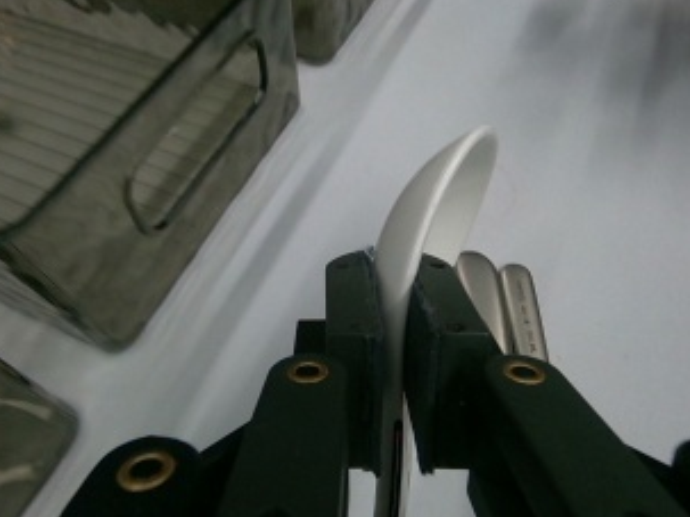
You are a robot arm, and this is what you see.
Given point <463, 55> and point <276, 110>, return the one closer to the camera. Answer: Closer: point <276, 110>
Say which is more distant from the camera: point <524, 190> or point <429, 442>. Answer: Point <524, 190> is farther.
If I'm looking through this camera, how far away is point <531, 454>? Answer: I'd say 0.055 metres.
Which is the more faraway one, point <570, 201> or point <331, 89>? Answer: The more distant is point <331, 89>.
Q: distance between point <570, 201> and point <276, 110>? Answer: The distance is about 0.136 metres.
